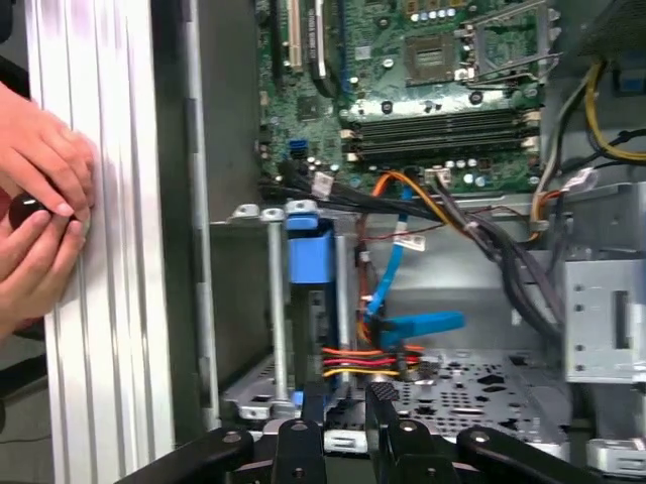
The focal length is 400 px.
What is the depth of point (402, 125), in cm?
34.9
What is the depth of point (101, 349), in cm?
46.2
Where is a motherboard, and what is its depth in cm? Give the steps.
Position in the image: (425, 88)
Endpoints: (259, 97), (541, 97)
Apparent size = 541 − 259 = 282 px
Physical size ≈ 24.8 cm
Depth = focal length × physical size ÷ apparent size = 400 × 24.8 ÷ 282 = 35.2 cm
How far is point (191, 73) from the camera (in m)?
0.235
